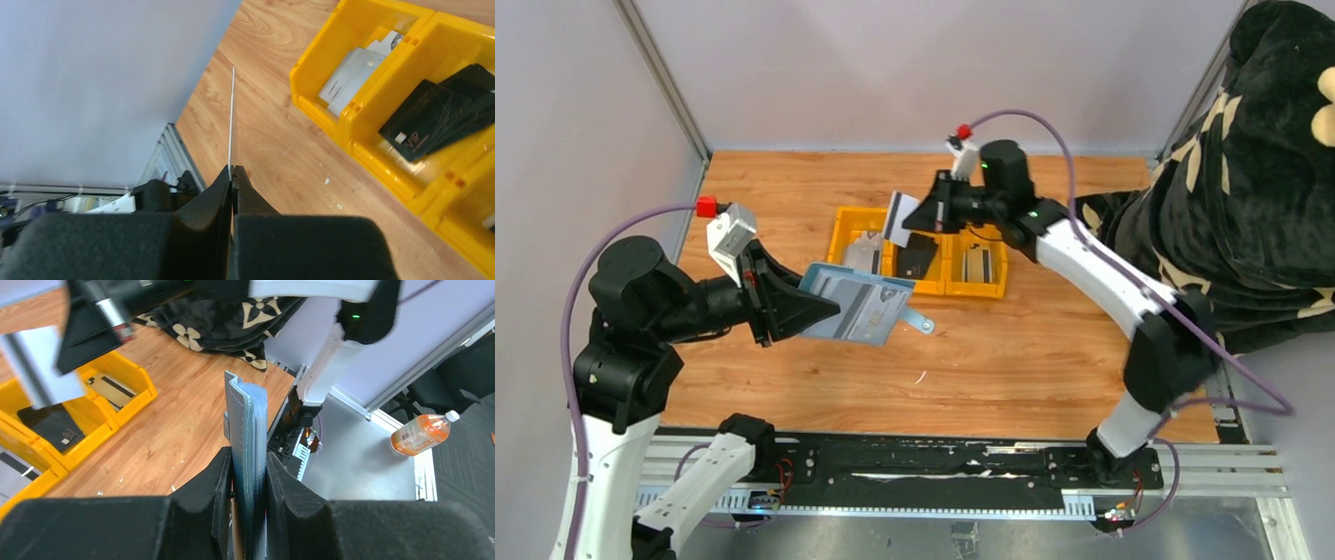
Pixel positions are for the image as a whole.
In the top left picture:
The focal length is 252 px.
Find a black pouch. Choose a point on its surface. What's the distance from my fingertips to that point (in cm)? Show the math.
Where the fingertips would meet: at (235, 171), depth: about 14.9 cm
Black pouch: at (434, 119), depth: about 29.4 cm
Forward = object depth - fingertip depth = 29.4 - 14.9 = 14.5 cm
Right of the fingertips: about 23.0 cm
Down from the fingertips: about -4.2 cm
Distance = sqrt(forward^2 + right^2 + down^2) = sqrt(14.5^2 + 23.0^2 + (-4.2)^2) = 27.5 cm
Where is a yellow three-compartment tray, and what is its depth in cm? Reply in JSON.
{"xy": [373, 158], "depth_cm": 30.4}
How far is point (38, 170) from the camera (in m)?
0.696
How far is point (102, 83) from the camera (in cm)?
64.2
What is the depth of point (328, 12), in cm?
44.7
